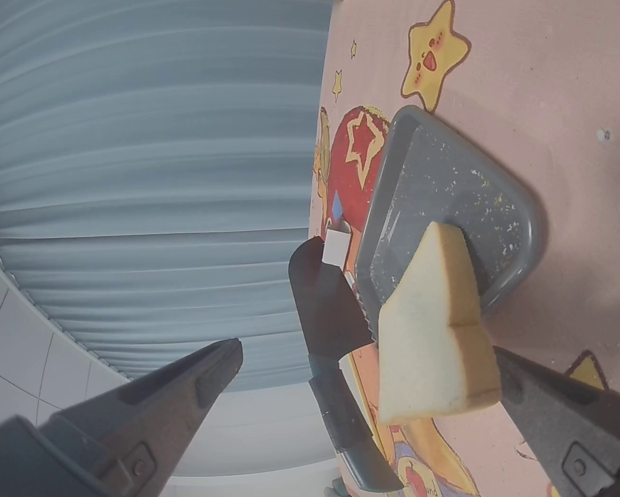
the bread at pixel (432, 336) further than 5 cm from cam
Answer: Yes.
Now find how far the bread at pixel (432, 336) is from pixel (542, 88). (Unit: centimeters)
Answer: It comes to 9.6 cm.
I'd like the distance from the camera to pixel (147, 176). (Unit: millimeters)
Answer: Somewhere near 926 mm.
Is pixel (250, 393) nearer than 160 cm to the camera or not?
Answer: No.
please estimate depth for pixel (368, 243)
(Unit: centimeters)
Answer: It's about 19.0 cm away.
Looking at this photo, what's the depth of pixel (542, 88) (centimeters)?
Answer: I'd say 4.6 cm.
